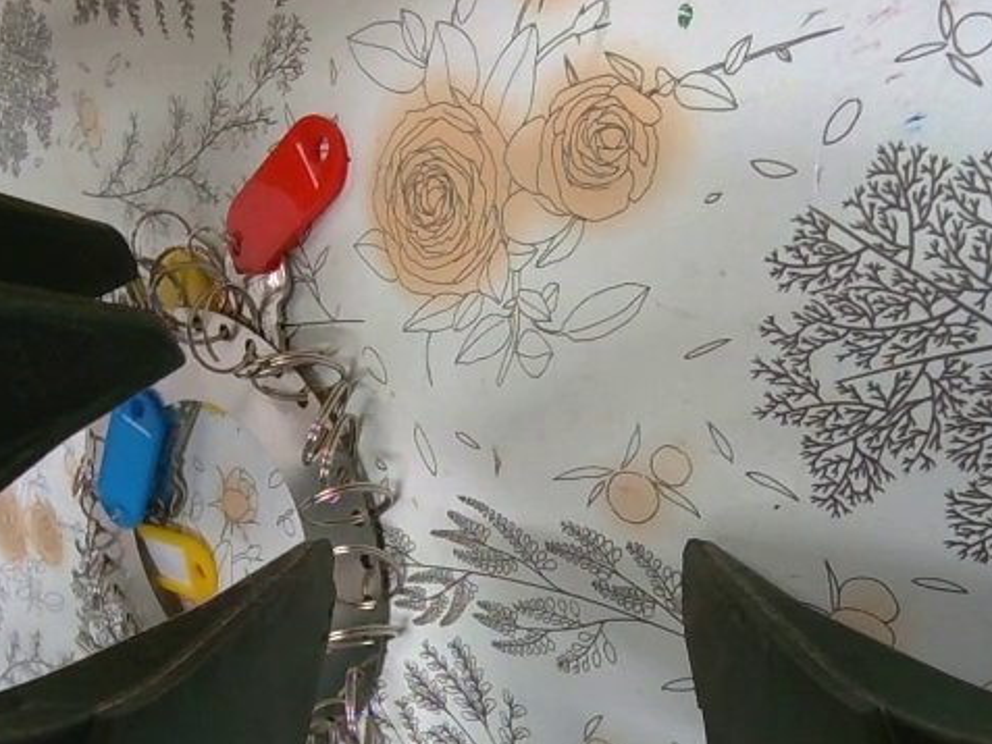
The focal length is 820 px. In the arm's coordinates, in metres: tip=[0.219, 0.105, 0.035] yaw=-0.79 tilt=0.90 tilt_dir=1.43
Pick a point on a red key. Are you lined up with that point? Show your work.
Red key: pixel (296, 183)
Going straight down, the gripper lands at: (583, 527)
Gap right in the image ≈ -0.080 m
Gap up in the image ≈ 0.073 m
Image right, in the arm's axes = (cos(yaw), sin(yaw)) = (cos(-0.79), sin(-0.79)) = (0.704, -0.710)
Image up, in the arm's axes = (-sin(yaw), cos(yaw)) = (0.710, 0.704)
Move = gap right × image right + gap up × image up = -0.080 × (0.704, -0.710) + 0.073 × (0.710, 0.704) = (-0.004, 0.108) m
Target = tip + move = (0.219, 0.105) + (-0.004, 0.108) = (0.215, 0.213) m
Distance to move = √((-0.004)² + 0.108²) = 0.108 m
Lined up (within 0.02 m)? 0.108 ≥ 0.02, so no
